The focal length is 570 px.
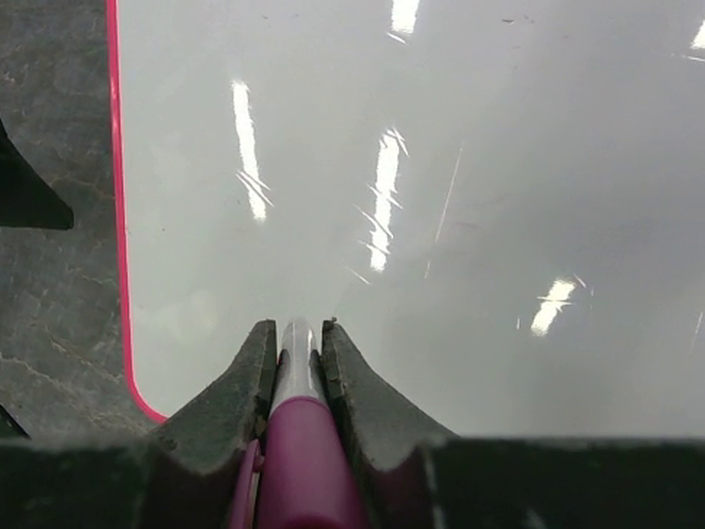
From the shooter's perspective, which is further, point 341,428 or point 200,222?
point 200,222

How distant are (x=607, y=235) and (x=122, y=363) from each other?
0.320 meters

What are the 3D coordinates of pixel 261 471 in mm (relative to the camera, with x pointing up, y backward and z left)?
(-29, -77, 13)

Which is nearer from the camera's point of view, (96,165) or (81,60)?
(96,165)

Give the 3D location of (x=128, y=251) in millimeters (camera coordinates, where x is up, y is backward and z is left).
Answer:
(8, -319, 130)

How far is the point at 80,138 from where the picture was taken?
1.562 feet

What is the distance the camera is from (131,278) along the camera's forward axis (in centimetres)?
32.2

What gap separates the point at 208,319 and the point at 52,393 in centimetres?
18.5

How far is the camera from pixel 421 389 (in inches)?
9.98

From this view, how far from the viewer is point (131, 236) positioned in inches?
12.44

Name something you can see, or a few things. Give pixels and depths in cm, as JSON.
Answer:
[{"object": "magenta marker", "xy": [299, 497], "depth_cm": 6.2}]

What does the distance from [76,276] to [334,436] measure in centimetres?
40.6

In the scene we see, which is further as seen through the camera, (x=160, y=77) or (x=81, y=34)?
(x=81, y=34)

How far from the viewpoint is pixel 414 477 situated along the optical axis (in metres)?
0.042

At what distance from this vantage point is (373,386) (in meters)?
0.102

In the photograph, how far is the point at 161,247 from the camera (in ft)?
1.022

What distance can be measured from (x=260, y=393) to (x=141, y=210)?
24.3 centimetres

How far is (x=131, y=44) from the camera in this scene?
30.1 cm
